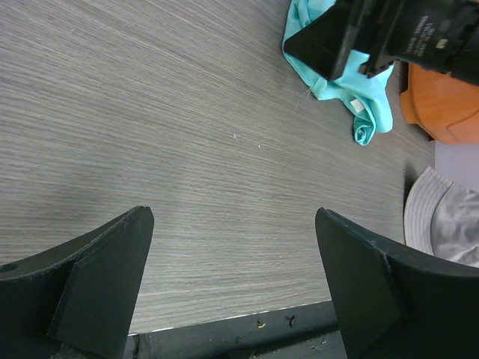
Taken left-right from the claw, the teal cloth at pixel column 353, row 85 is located 0.152 m to the right.
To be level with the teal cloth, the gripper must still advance 0.253 m.
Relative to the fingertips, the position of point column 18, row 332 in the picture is lower.
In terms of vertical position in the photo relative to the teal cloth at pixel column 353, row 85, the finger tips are further down.
